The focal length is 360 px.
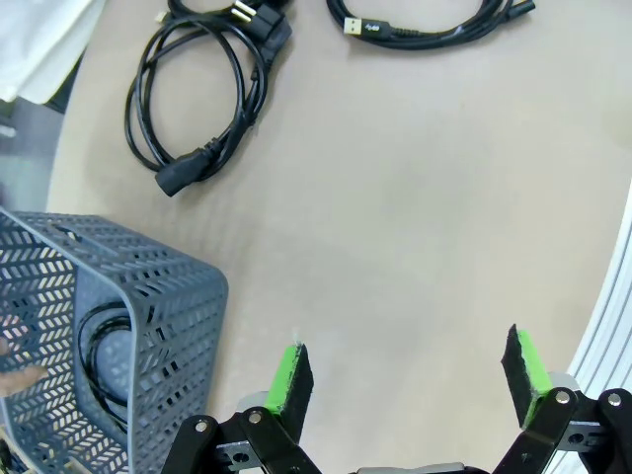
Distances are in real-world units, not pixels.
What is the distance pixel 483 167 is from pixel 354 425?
9.38 inches

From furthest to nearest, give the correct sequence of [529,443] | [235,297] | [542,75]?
[235,297] → [542,75] → [529,443]

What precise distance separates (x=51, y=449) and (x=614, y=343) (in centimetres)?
60.9

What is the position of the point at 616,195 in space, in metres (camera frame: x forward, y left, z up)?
(0.213, -0.241, 0.038)

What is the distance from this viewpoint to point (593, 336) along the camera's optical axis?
225 mm

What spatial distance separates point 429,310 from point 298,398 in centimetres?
17.3

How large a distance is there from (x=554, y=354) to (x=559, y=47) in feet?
0.827

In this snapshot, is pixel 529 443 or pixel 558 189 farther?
pixel 558 189

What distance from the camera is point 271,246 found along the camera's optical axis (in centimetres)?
29.2

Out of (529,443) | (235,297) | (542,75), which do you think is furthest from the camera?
(235,297)

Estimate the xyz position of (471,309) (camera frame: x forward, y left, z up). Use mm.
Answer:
(254, -118, -51)

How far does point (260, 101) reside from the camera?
0.885 ft

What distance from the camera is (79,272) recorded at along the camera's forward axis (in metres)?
0.352

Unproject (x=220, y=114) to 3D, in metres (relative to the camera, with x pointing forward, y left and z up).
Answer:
(0.296, 0.085, 0.114)

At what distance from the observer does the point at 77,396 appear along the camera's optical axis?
37.9cm

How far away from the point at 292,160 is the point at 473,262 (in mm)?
162

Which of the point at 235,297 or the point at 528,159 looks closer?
the point at 528,159

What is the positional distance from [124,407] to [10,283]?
0.626ft

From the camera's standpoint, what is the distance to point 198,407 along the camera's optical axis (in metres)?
0.304

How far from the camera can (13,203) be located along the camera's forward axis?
1.745 metres

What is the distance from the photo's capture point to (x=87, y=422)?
371mm

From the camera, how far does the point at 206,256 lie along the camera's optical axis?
1.015ft

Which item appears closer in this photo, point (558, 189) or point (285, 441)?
point (285, 441)
